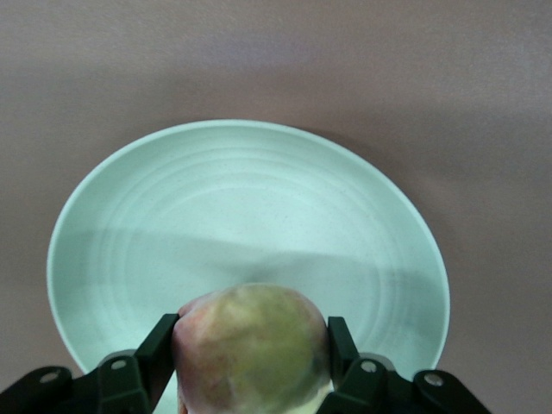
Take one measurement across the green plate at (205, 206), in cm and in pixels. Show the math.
Physical span ≈ 20.2 cm
Edges: (51, 243), (438, 250)
Span in the image = √((438 - 51)² + (250 - 243)²) = 387 px
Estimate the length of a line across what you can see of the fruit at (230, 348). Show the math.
Physical span ≈ 6.1 cm
Edges: (172, 348), (327, 348)
Span in the image = 327 - 172 = 155 px
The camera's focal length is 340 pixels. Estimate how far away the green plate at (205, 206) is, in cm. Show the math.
Depth = focal length × physical span / span in the image = 340 × 20.2 / 387 = 17.7 cm
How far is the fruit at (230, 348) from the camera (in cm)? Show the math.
Depth = focal length × physical span / span in the image = 340 × 6.1 / 155 = 13.4 cm
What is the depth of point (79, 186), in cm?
16.3
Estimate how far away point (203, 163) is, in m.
0.178
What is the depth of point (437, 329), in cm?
18.0
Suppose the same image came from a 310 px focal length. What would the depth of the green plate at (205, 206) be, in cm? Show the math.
Depth = focal length × physical span / span in the image = 310 × 20.2 / 387 = 16.2 cm
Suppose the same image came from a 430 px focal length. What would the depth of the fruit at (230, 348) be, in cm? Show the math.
Depth = focal length × physical span / span in the image = 430 × 6.1 / 155 = 16.9 cm
